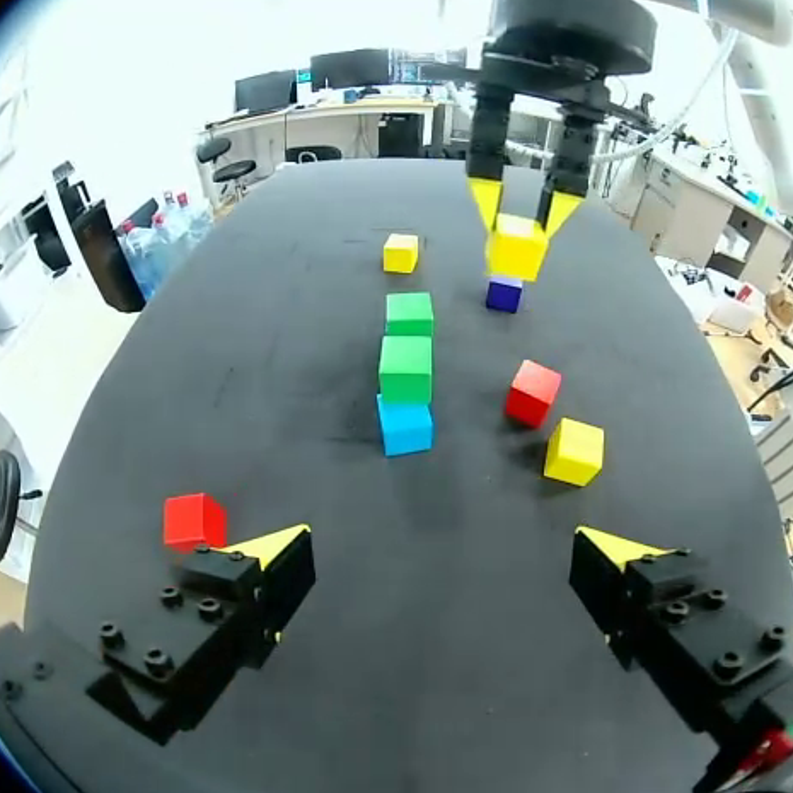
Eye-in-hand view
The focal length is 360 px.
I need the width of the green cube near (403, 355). Roughly 1 inch
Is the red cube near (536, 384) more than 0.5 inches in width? Yes
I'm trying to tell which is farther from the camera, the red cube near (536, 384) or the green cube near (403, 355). The red cube
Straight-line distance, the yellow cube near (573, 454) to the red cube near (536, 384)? Roughly 2 inches
